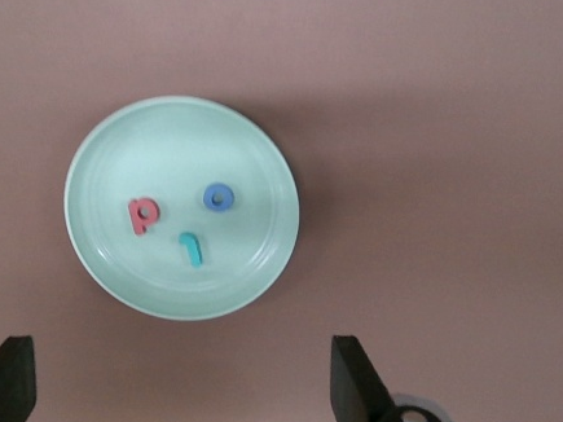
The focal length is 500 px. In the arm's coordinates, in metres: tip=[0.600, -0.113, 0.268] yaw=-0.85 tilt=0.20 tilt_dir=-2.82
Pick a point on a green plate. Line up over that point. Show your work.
Green plate: pixel (162, 150)
Going straight down, the gripper lands at: (228, 144)
Gap right in the image ~ -0.057 m
Gap up in the image ~ -0.006 m
Image right, in the arm's axes = (cos(yaw), sin(yaw)) = (cos(-0.85), sin(-0.85)) = (0.660, -0.751)
Image up, in the arm's axes = (-sin(yaw), cos(yaw)) = (0.751, 0.660)
Move = gap right * image right + gap up * image up = -0.057 * (0.660, -0.751) + (-0.006) * (0.751, 0.660) = (-0.042, 0.039) m
Goal = tip + move = (0.600, -0.113) + (-0.042, 0.039) = (0.558, -0.074) m
Distance to move = sqrt((-0.042)**2 + 0.039**2) = 0.057 m
Lined up to begin with (within 0.02 m)? 0.057 >= 0.02, so no
